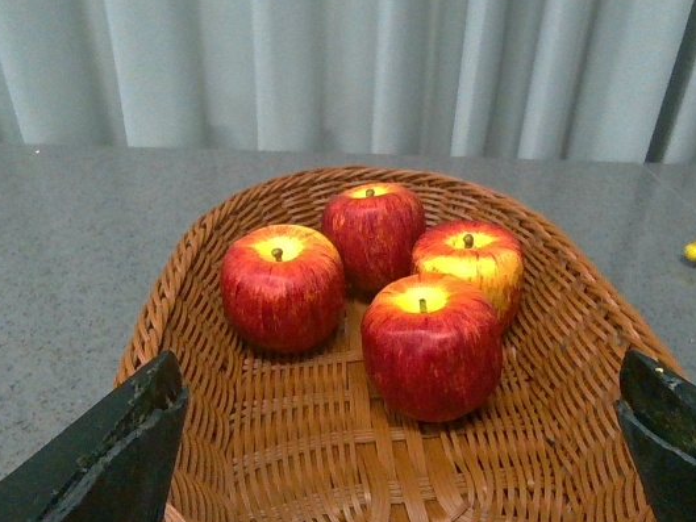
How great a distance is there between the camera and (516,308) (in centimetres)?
30.5

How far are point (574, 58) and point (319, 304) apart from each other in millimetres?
481

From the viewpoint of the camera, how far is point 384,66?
59.6 cm

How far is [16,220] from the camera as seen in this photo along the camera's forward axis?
0.476 metres

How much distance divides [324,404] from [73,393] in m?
0.144

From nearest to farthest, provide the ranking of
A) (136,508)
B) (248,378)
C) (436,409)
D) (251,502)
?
1. (136,508)
2. (251,502)
3. (436,409)
4. (248,378)

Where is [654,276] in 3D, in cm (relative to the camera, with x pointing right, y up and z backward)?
(24.3, -1.3, -41.6)

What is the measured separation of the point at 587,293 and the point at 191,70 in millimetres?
531

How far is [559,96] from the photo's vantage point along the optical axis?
0.609 metres

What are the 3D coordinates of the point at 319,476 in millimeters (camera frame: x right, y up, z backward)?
(-13, -100, -245)

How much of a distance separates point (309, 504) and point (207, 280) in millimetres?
140

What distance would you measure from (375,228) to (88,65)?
508mm

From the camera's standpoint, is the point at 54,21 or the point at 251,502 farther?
the point at 54,21

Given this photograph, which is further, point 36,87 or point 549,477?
point 36,87

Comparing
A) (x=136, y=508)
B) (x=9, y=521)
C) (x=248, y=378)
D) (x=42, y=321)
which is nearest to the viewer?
(x=9, y=521)

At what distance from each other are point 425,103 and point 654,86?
25.9 cm

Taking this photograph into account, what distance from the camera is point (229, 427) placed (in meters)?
0.260

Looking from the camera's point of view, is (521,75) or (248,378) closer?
(248,378)

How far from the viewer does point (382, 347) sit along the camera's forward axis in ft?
0.823

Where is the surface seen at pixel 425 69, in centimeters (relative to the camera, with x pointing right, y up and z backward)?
(9.3, 22.9, -62.1)

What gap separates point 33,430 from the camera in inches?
10.75

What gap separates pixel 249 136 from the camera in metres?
0.669

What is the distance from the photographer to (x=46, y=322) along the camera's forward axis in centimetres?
35.0
